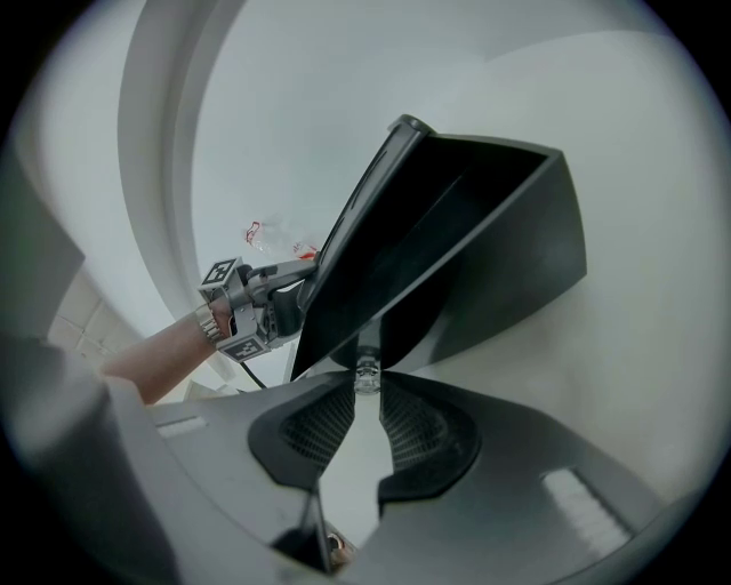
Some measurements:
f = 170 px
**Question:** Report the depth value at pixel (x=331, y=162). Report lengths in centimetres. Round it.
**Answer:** 36 centimeters.

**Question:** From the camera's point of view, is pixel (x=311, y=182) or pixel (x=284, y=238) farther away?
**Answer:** My answer is pixel (x=284, y=238).

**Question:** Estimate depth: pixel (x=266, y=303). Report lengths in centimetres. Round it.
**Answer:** Maybe 24 centimeters.

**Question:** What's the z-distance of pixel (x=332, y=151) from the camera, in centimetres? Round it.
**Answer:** Depth: 34 centimeters.

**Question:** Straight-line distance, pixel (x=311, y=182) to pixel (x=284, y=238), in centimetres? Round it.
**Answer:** Roughly 20 centimeters in a straight line.

